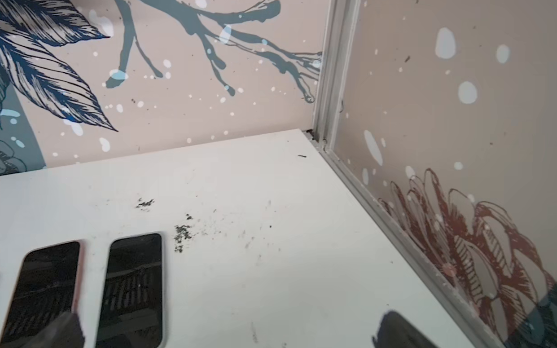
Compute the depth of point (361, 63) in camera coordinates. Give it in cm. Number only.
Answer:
54.3
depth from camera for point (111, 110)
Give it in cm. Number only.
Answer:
51.1
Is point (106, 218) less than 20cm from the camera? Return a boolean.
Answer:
false
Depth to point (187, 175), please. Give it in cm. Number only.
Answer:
52.3
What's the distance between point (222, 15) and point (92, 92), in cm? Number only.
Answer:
26.1
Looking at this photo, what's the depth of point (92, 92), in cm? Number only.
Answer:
48.3
